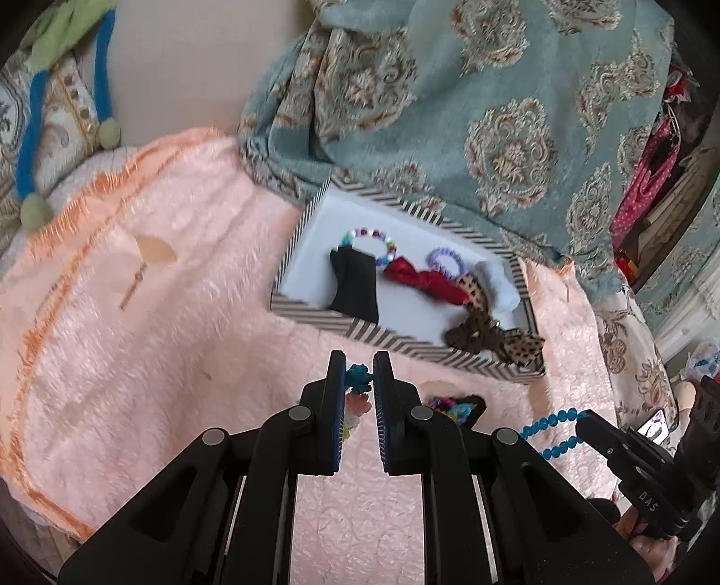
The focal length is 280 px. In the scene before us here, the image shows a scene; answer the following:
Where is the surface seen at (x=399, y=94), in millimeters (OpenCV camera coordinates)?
(62, -310, 356)

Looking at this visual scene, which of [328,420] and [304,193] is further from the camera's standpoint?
[304,193]

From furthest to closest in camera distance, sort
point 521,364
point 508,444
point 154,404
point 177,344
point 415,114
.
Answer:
point 415,114 → point 521,364 → point 177,344 → point 154,404 → point 508,444

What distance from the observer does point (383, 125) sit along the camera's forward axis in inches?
15.61

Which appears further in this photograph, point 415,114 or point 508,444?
point 415,114

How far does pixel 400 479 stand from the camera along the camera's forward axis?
19.6 centimetres

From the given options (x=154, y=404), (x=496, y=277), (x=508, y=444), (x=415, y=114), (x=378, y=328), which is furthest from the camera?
(x=415, y=114)

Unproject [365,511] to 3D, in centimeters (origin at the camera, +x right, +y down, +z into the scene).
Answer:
(0.5, 17.3, 17.1)

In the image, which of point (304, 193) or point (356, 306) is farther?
point (304, 193)

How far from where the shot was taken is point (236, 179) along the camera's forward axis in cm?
37.0

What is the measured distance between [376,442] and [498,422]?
0.147 m

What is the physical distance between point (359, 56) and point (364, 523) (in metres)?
0.569

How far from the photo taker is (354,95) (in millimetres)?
376

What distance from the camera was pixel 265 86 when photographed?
32.8 centimetres

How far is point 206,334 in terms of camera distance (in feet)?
0.687

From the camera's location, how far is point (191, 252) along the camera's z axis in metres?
0.273

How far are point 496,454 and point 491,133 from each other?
1.677ft

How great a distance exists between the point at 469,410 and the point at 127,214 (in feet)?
1.533

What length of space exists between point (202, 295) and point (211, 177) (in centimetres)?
24.1

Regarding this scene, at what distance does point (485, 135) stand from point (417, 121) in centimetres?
12.8

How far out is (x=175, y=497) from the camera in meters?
0.043

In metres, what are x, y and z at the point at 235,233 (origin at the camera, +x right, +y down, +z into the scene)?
(-0.138, -0.066, 0.285)

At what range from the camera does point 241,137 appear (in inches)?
13.91
